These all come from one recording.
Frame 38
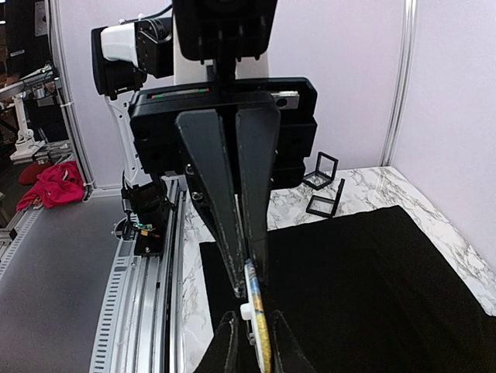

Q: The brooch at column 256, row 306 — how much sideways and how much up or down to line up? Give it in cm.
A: Right: 0.1 cm; up: 2.1 cm
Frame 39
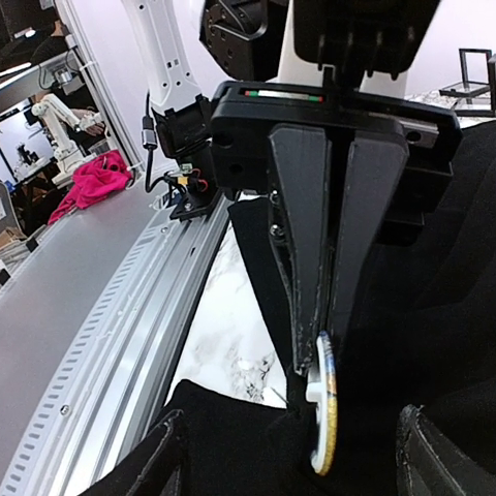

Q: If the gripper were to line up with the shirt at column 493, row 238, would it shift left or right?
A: Right
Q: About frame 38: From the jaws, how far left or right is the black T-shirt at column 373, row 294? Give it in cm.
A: Right: 23.2 cm
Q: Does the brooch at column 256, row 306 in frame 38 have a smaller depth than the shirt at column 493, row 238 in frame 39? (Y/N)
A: Y
